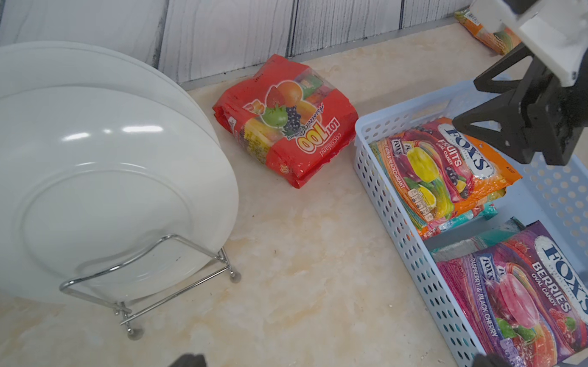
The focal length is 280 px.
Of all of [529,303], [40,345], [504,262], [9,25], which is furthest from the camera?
[9,25]

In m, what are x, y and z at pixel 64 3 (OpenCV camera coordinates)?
(-0.258, -0.191, 0.376)

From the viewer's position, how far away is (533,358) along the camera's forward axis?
0.241 m

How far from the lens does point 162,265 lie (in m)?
0.278

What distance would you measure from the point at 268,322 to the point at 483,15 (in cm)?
33.3

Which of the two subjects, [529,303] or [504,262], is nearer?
[529,303]

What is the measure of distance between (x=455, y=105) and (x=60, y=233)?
46.2 centimetres

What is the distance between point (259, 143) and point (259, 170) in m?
0.049

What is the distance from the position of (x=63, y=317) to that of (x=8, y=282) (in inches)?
4.86

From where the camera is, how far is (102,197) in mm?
225

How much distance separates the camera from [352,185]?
40.2 centimetres

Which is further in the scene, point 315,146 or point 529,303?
point 315,146

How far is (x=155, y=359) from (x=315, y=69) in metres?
0.439

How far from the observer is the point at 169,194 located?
24.6 cm

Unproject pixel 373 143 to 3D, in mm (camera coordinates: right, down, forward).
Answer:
(112, -51, 385)

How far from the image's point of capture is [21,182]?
0.667ft

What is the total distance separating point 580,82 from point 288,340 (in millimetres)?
342

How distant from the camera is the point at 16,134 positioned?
7.69 inches

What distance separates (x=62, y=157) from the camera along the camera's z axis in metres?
0.205

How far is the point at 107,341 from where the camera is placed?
32.7 cm

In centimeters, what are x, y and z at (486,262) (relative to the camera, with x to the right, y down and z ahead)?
(21.4, 8.1, 28.7)

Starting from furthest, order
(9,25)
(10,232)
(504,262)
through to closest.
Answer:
(9,25)
(504,262)
(10,232)

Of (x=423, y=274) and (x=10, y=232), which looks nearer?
(x=10, y=232)
